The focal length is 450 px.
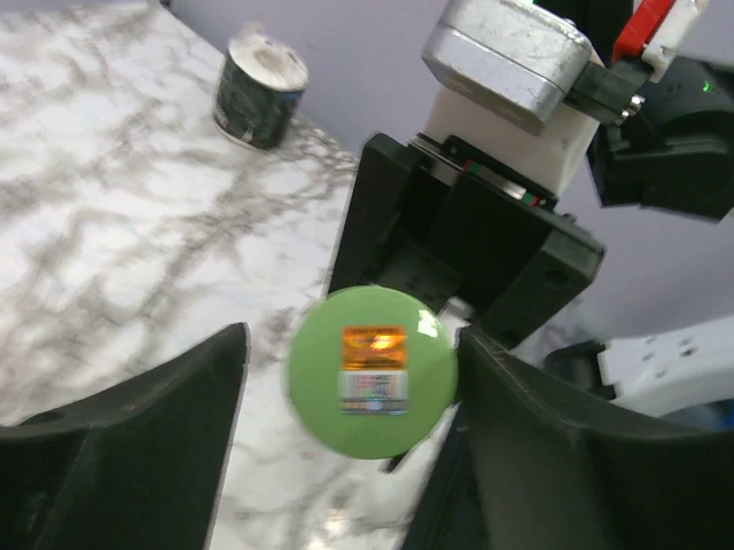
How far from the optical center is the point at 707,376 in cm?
33.8

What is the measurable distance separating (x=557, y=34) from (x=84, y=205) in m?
0.465

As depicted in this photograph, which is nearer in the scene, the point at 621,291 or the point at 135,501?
the point at 135,501

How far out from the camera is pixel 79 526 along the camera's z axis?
0.066 meters

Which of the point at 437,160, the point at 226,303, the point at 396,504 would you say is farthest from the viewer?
the point at 226,303

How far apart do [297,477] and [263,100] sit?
41.9 centimetres

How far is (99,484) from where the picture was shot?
68mm

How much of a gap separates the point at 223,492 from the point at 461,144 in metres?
0.319

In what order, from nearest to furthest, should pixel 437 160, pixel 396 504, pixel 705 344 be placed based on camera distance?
pixel 437 160, pixel 705 344, pixel 396 504

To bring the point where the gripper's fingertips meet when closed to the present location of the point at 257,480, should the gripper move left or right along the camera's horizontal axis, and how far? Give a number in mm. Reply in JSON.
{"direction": "left", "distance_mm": 86}

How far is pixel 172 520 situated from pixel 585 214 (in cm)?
66.0

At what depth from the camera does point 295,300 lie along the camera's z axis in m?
0.485

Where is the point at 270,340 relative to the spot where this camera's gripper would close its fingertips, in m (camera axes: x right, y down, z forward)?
(-0.092, 0.041, 0.295)

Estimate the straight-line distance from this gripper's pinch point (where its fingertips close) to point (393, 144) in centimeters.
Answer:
7.4

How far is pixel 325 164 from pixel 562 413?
1.989ft

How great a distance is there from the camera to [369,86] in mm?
664

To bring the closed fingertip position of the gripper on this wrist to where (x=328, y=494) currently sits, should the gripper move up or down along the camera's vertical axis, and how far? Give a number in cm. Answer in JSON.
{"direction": "down", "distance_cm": 16.5}

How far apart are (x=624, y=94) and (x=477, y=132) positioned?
0.181 ft

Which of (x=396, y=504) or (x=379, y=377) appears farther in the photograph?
(x=396, y=504)

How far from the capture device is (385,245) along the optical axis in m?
0.214

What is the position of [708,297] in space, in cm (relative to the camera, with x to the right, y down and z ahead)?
(47.0, 2.4, 61.8)

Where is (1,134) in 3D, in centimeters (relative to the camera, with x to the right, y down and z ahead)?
(-37.0, -14.6, 44.6)

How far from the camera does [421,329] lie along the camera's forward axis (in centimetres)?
12.8

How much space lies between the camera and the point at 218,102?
568 millimetres

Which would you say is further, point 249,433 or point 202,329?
point 202,329

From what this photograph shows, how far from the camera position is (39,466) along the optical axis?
56 millimetres

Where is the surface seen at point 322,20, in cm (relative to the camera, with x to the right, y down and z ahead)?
(-6.8, -37.4, 64.0)
